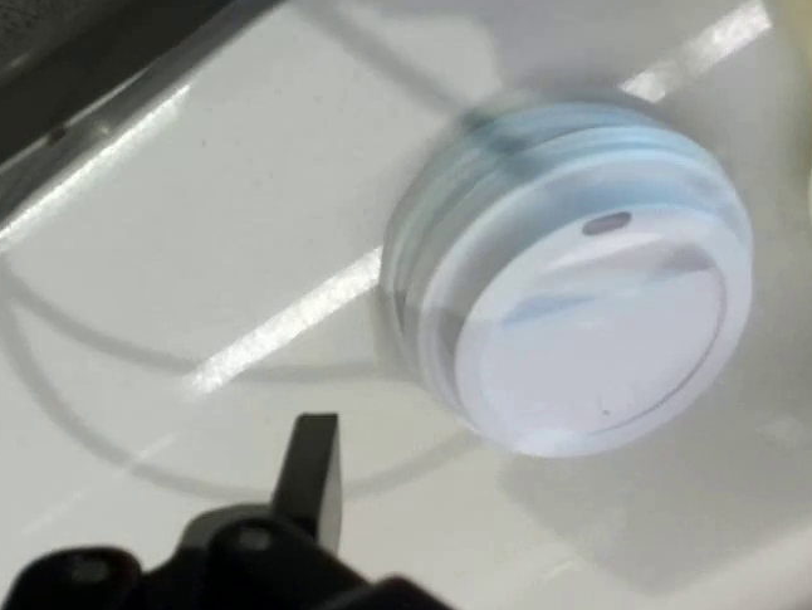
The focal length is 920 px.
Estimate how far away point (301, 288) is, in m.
0.236
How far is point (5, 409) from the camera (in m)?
0.250
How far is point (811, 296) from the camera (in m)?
0.249
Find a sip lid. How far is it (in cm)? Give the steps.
Location: (567, 273)
Edges: (453, 409), (686, 138)
Size in pixels = sqrt((686 - 453)**2 + (409 - 138)**2) = 357 px
Actual size ~ 8.4 cm
Depth = focal length * actual size / size in pixels = 920 * 8.4 / 357 = 21.6 cm
